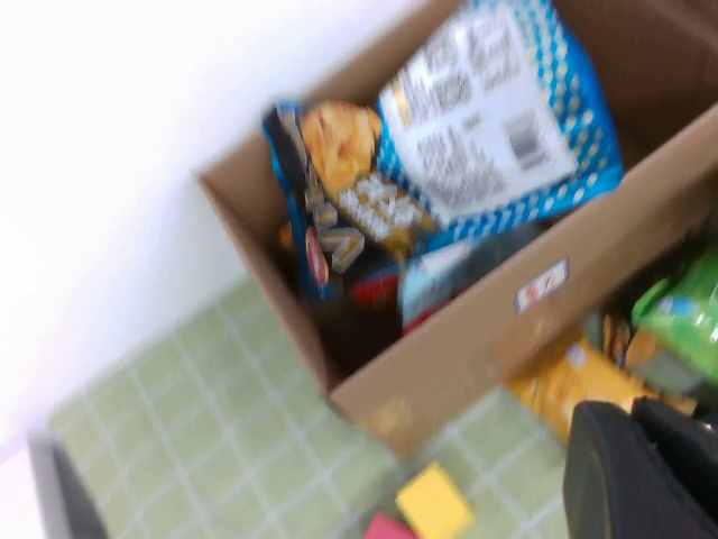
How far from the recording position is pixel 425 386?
0.435 meters

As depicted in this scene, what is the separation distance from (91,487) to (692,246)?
532mm

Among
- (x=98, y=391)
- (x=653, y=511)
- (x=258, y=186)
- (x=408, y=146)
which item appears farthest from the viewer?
(x=98, y=391)

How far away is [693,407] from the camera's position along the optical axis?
1.491 feet

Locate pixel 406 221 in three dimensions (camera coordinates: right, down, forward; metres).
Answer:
(0.034, -0.038, 0.449)

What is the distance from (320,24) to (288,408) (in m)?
0.307

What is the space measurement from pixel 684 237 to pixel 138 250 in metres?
0.420

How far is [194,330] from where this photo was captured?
0.654 meters

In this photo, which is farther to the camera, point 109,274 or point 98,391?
point 98,391

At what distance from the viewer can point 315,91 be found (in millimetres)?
501

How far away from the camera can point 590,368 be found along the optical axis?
0.478 m

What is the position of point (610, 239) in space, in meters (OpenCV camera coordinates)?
(0.159, -0.025, 0.424)

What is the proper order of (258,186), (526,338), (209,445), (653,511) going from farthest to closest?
(209,445) → (258,186) → (526,338) → (653,511)

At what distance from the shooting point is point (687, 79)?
1.526 feet

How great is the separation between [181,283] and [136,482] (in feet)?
0.578

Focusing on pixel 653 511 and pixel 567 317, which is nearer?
pixel 653 511

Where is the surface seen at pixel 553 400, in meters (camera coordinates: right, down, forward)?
(0.139, 0.085, 0.479)

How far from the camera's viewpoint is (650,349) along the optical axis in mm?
480

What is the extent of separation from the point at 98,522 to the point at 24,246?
11.87 inches

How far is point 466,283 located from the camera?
458 mm

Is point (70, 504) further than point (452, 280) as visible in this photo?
Yes

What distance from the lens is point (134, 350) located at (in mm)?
648

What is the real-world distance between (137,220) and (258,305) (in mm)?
154
